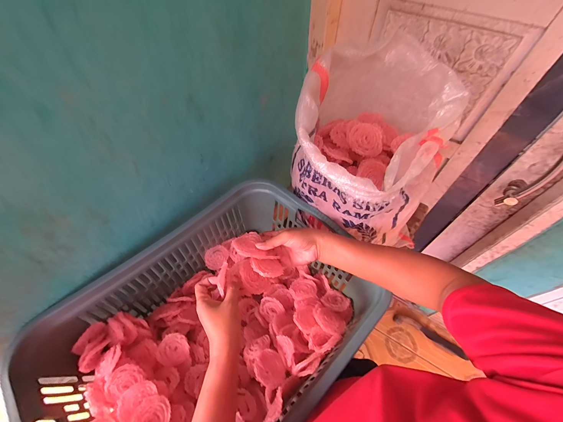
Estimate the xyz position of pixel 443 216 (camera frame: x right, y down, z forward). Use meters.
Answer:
(0.686, 0.023, 1.048)

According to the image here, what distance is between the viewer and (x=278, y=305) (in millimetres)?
604

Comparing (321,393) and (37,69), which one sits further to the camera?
(321,393)

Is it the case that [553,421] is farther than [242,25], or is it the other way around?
[242,25]

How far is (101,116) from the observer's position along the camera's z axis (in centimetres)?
36.9

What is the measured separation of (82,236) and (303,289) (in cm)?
45.7

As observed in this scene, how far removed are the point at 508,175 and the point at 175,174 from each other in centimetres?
94.9

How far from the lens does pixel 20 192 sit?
12.90 inches

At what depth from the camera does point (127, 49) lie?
0.36 m

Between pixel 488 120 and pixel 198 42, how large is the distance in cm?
77.1

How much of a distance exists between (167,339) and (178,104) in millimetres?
467

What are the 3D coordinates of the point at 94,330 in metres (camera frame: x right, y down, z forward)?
(-0.369, 0.236, 0.488)

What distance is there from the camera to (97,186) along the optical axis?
408mm

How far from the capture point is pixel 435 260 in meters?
0.40

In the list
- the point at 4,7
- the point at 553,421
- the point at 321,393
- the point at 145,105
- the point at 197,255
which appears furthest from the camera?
the point at 197,255

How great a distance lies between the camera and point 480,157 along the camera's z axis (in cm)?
76.6

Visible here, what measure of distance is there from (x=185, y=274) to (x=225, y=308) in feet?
0.95

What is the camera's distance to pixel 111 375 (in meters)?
0.44

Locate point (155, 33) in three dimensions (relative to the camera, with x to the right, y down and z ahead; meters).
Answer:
(-0.194, -0.275, 0.382)

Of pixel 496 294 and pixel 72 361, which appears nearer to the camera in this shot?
pixel 496 294

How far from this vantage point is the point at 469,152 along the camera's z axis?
765 millimetres

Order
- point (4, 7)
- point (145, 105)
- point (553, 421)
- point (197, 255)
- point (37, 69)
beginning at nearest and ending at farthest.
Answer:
point (553, 421) < point (4, 7) < point (37, 69) < point (145, 105) < point (197, 255)

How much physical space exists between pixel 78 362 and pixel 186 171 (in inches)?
16.44
